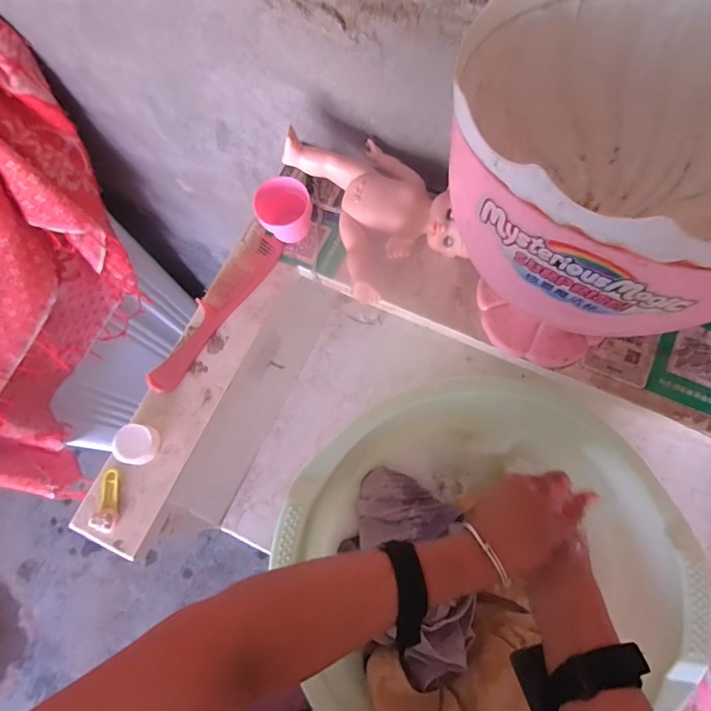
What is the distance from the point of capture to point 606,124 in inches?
12.77

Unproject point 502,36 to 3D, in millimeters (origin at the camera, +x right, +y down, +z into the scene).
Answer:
(92, -194, 280)

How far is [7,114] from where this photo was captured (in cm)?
69.5

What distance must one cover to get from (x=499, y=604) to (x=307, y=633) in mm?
304

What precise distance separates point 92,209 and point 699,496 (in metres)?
1.088

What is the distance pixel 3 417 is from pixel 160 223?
52.7cm

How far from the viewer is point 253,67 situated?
0.507 meters

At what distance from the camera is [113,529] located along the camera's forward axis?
1.477 ft

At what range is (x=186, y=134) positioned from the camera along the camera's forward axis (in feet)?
2.268

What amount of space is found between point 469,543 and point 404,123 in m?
0.410

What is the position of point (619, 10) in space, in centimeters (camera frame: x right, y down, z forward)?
(16.5, -21.2, 27.7)

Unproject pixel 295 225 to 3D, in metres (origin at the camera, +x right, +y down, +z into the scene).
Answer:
(-0.062, -0.141, 0.509)

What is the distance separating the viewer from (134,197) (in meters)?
1.052

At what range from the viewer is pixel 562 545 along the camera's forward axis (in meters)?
0.377

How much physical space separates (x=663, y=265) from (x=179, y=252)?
1157 mm

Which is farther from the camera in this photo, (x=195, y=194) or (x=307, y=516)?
(x=195, y=194)

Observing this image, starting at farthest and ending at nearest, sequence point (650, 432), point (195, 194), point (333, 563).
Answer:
1. point (195, 194)
2. point (650, 432)
3. point (333, 563)

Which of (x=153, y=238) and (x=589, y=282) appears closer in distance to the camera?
(x=589, y=282)

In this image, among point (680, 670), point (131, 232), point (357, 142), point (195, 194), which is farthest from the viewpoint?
point (131, 232)

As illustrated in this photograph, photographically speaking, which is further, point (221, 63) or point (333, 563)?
point (221, 63)

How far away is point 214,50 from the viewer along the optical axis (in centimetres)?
51.3

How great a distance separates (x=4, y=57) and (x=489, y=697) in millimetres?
984

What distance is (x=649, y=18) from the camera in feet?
0.905
